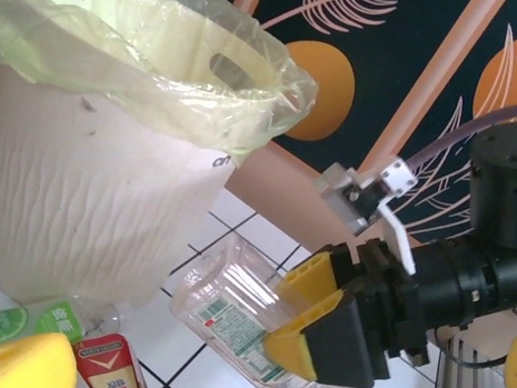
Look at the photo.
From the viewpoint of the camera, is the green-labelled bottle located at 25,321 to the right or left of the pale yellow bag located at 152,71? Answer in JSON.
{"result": "left"}
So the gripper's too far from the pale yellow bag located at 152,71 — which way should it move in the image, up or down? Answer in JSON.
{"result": "up"}
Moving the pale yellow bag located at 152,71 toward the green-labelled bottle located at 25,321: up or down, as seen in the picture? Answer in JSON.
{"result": "down"}
